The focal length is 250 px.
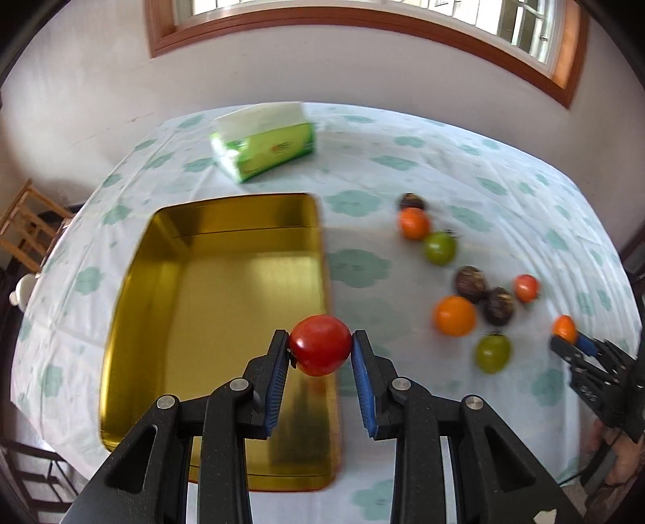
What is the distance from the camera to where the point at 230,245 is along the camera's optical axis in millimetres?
250

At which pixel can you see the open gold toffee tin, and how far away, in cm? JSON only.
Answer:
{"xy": [217, 306], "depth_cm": 21.3}

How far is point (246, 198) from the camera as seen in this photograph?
0.729ft

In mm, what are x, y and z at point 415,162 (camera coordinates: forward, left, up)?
(352, -153, 181)

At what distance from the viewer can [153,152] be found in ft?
1.281

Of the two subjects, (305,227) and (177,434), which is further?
(305,227)

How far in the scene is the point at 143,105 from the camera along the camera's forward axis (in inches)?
24.56

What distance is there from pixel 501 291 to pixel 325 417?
0.200 meters

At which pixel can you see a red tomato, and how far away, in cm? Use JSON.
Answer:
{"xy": [320, 344], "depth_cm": 10.7}

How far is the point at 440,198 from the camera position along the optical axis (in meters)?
0.305

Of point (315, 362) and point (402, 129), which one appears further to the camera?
point (402, 129)

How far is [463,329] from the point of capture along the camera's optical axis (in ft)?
0.598

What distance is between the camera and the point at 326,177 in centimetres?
31.7

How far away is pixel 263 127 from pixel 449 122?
2.304 feet

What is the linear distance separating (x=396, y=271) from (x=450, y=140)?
0.398 m

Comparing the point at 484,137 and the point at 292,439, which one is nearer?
the point at 292,439

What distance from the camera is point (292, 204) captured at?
23.3cm

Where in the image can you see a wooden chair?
(28, 226)

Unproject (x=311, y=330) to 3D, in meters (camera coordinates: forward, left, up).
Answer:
(0.110, 0.004, -0.026)

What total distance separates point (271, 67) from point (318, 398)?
2.788ft
